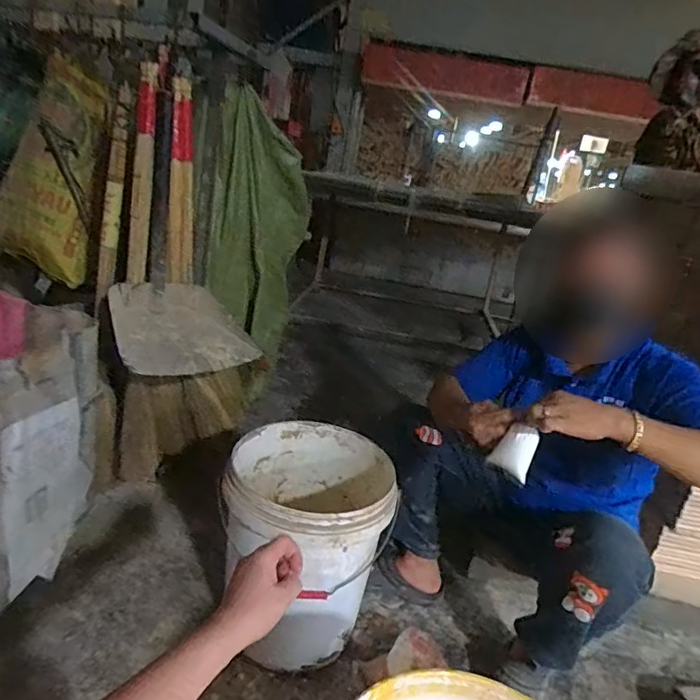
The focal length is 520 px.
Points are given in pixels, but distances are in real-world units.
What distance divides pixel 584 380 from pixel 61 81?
1572mm

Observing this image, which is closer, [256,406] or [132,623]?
[132,623]

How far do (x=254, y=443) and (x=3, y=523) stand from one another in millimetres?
412

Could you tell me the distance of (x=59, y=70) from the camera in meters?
1.433

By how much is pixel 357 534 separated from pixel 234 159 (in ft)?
3.850

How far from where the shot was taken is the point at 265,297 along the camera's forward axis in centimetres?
177.8

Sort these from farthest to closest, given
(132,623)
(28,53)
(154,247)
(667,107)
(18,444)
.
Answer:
(667,107) → (28,53) → (154,247) → (132,623) → (18,444)

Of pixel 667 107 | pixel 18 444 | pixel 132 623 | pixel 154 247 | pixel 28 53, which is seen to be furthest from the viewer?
pixel 667 107

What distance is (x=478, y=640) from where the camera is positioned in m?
1.094

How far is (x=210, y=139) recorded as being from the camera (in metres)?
1.424

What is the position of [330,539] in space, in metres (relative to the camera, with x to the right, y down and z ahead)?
(-0.031, 0.304, 0.827)

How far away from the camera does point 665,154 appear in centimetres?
173.0

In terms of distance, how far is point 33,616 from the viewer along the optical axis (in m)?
0.902

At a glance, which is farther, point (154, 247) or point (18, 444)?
point (154, 247)

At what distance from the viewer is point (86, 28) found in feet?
4.532

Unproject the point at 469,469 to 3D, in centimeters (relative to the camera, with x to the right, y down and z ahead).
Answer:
(26.2, 26.3, 113.3)

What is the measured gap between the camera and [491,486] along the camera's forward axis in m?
1.111

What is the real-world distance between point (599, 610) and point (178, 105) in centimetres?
124.9

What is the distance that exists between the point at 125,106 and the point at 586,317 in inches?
43.61

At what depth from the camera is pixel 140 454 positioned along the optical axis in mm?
1205

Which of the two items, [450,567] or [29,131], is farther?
[29,131]

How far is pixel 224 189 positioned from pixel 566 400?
120.5cm

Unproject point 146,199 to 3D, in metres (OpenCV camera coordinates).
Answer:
(-0.445, -0.328, 1.130)
